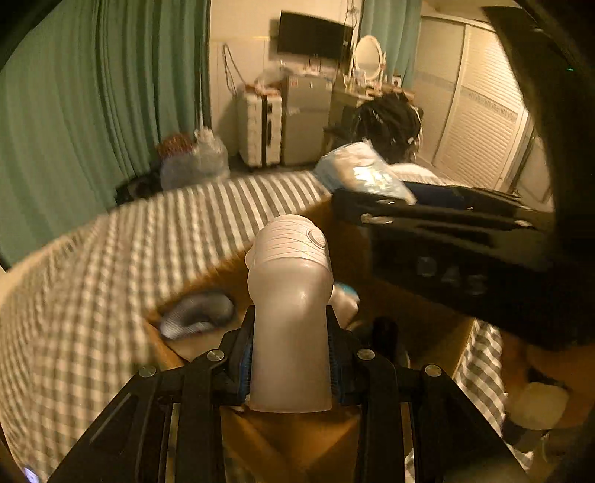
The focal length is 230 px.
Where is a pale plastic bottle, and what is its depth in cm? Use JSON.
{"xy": [290, 275], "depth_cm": 10.2}
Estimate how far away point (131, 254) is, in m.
0.235
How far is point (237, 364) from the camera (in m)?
0.077
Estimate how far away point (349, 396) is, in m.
0.066
